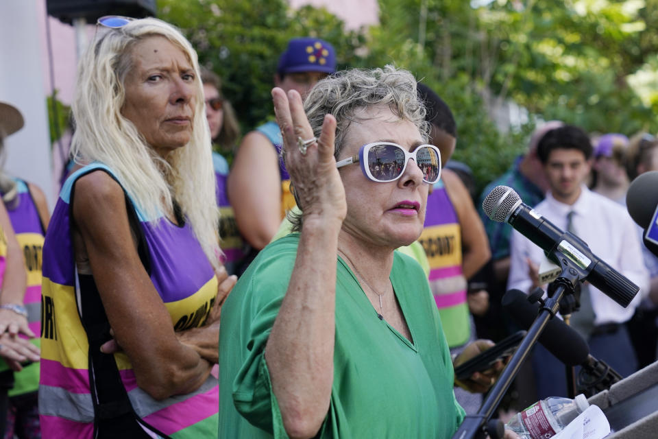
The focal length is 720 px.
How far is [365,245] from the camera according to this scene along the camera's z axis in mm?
1974

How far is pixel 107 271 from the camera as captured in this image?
219 centimetres

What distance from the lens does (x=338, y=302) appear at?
1727 mm

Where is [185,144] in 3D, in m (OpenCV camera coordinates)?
(-0.55, -0.29, 2.74)

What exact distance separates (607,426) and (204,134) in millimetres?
1894

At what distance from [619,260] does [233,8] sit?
160 inches

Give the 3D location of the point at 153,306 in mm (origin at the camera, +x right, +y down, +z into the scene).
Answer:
(-545, 270, 2229)

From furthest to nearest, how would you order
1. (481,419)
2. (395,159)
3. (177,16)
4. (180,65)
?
(177,16) → (180,65) → (395,159) → (481,419)

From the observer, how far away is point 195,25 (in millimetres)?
6398

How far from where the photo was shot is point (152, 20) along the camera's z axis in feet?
8.93

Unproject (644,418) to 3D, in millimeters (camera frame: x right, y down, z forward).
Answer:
(630, 396, 1429)

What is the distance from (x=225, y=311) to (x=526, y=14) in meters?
10.1

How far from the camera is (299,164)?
1572mm

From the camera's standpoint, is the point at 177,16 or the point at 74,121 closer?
the point at 74,121

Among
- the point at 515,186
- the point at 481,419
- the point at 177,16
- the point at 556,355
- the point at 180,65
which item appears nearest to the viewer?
the point at 481,419

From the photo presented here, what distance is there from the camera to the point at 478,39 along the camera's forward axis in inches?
437

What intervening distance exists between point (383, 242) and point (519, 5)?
1275cm

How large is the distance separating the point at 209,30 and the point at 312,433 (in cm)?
554

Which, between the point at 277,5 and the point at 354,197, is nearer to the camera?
the point at 354,197

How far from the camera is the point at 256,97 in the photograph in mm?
6293

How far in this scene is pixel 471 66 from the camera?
11312 millimetres

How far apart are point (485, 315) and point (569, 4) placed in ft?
31.3

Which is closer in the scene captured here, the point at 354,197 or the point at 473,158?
the point at 354,197
